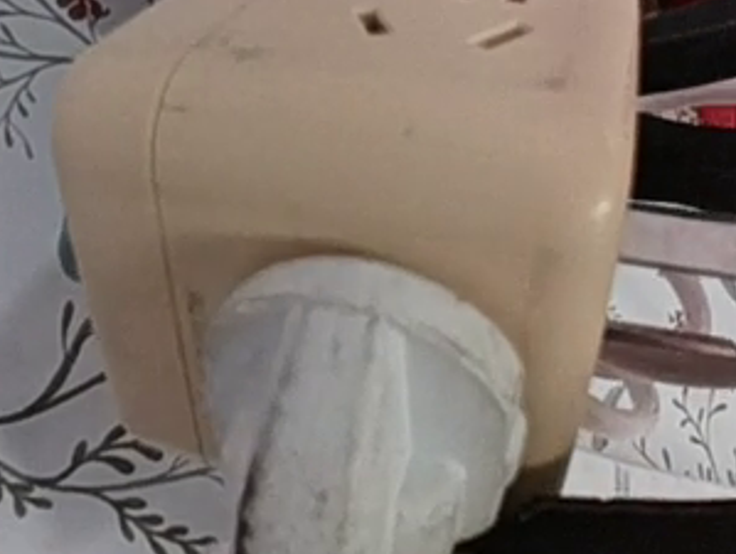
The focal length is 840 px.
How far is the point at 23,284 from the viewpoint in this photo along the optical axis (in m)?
0.170

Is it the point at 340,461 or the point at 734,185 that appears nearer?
the point at 340,461

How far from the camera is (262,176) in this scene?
0.246ft

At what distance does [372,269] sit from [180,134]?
2.2 centimetres

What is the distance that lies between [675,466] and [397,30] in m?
0.248

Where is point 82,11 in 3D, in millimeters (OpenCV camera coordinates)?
(-70, -64, 190)

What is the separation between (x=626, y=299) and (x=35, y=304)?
0.648 feet

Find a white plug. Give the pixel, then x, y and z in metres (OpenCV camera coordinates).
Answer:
(355, 434), at (-0.001, 0.013, 0.066)

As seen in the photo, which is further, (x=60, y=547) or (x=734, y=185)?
(x=60, y=547)

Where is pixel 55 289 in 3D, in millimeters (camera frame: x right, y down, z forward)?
(-68, 4, 174)

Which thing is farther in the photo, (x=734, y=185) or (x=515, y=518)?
(x=734, y=185)

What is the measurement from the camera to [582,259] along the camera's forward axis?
0.070 m

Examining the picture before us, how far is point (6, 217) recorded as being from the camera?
0.170m

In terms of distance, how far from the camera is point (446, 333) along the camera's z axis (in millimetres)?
69

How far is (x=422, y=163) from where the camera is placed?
0.070m

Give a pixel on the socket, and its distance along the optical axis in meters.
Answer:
[368,139], 0.071 meters

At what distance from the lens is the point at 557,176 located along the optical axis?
6.7 centimetres

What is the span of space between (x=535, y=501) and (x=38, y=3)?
6.44 inches

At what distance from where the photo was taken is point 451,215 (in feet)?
0.231
